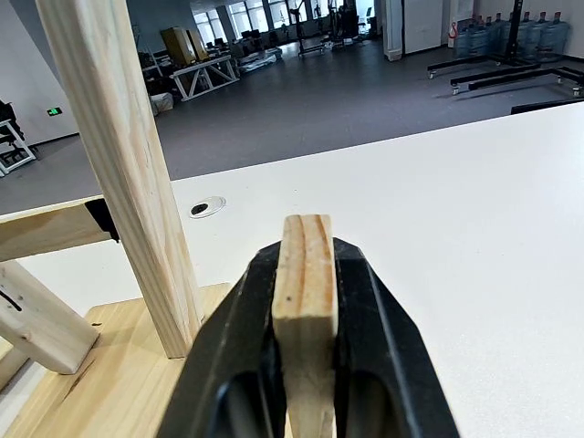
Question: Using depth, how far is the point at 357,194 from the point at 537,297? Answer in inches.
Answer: ~8.4 in

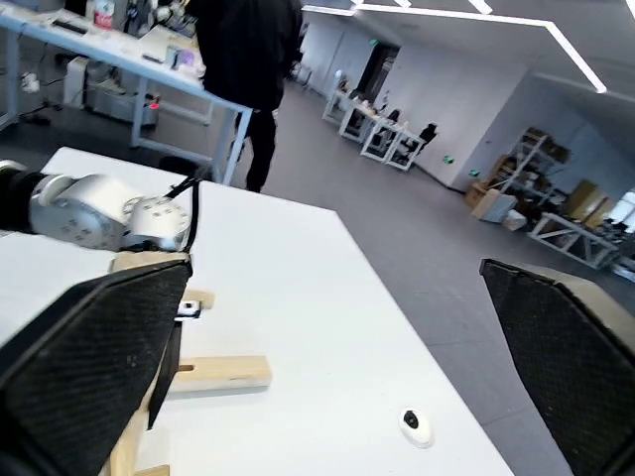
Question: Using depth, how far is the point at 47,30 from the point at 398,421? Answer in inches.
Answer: ~69.3 in

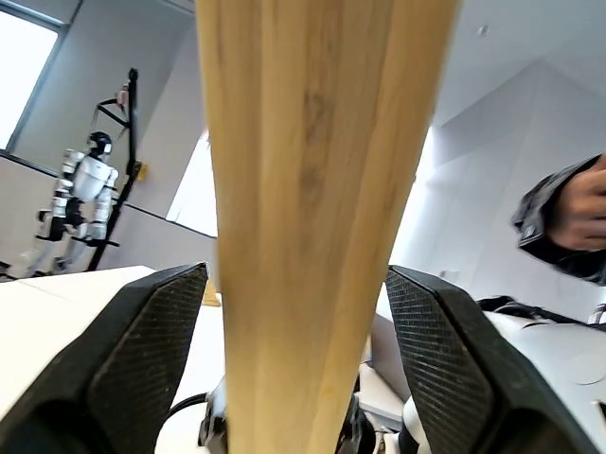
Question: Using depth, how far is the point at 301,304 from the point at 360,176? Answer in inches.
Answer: ~1.5 in

